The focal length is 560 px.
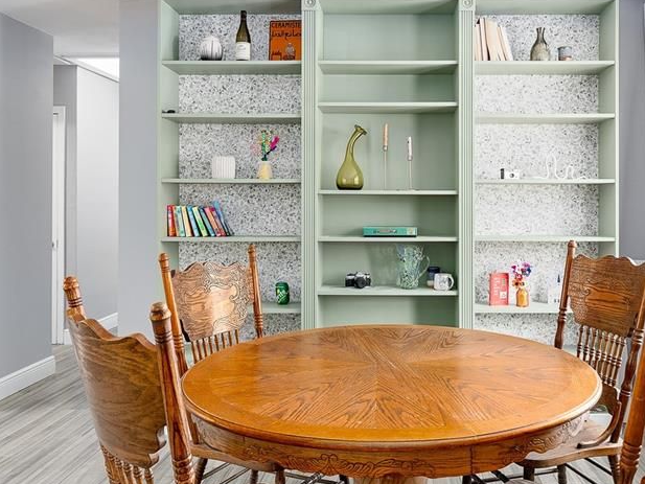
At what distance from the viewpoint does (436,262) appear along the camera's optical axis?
3552 millimetres

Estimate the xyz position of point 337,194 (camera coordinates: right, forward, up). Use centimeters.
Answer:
(10, 349, 30)

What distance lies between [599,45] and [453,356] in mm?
2622

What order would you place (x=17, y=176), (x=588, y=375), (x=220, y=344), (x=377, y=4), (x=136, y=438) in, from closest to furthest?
1. (x=136, y=438)
2. (x=588, y=375)
3. (x=220, y=344)
4. (x=377, y=4)
5. (x=17, y=176)

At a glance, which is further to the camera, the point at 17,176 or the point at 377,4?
the point at 17,176

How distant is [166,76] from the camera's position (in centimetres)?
350

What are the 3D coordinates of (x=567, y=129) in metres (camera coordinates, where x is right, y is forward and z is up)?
(1.57, 3.44, 0.72)

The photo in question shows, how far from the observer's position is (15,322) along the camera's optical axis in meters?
4.23

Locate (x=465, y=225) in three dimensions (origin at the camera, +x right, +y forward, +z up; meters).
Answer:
(0.84, 3.22, 0.10)

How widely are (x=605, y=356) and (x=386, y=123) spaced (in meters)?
1.99

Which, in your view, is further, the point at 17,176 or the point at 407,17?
the point at 17,176

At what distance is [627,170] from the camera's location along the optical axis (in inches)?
132

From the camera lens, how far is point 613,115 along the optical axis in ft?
10.1

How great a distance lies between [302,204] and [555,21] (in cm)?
200

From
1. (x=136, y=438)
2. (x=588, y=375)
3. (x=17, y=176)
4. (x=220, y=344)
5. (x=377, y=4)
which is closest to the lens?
(x=136, y=438)

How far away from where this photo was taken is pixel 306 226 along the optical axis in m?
3.31

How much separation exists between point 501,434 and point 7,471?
2706 mm

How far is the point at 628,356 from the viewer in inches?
76.5

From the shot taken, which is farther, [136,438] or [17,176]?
[17,176]

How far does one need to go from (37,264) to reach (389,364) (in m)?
3.58

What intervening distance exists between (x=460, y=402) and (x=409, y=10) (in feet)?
8.87

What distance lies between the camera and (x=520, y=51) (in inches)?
136

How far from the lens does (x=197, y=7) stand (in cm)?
354
